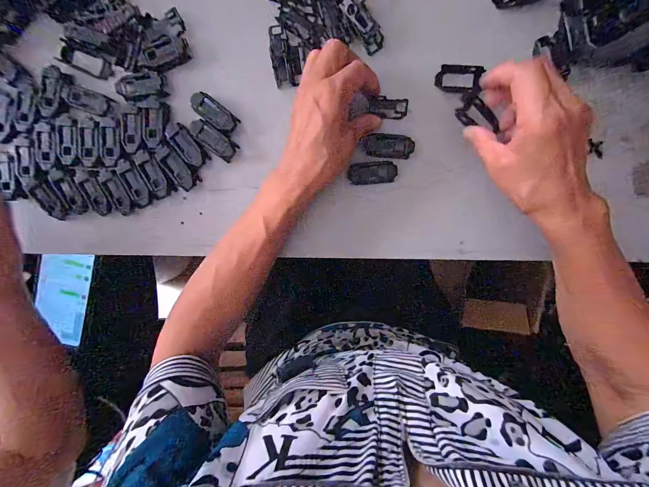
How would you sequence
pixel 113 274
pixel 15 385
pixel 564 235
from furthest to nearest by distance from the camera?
pixel 113 274 > pixel 15 385 > pixel 564 235

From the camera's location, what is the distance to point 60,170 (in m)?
0.297

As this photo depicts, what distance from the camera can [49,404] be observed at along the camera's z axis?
361 mm

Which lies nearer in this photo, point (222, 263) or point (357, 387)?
point (357, 387)

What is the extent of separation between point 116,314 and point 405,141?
51.3 cm

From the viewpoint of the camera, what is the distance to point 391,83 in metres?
0.296

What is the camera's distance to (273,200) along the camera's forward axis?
0.852 feet

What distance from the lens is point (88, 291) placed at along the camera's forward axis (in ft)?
1.365

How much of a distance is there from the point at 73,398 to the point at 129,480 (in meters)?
0.330

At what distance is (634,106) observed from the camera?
0.290 metres

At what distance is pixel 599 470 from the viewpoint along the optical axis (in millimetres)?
187

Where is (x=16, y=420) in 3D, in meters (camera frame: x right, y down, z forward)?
(-0.344, 0.198, 0.318)

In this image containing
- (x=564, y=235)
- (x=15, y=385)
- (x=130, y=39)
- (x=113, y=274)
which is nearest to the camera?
(x=564, y=235)

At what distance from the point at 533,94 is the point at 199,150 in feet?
0.963

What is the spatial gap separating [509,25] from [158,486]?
0.478m

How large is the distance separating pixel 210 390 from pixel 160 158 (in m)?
0.232

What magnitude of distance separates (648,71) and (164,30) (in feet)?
1.560

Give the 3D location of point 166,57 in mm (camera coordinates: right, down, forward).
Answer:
(-158, -186, 284)

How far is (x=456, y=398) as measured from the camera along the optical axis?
221mm

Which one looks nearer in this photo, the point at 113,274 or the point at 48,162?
the point at 48,162

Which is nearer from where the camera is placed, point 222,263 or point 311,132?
point 311,132

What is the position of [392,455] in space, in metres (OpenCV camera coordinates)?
(0.047, 0.145, 0.195)

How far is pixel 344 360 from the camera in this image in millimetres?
273
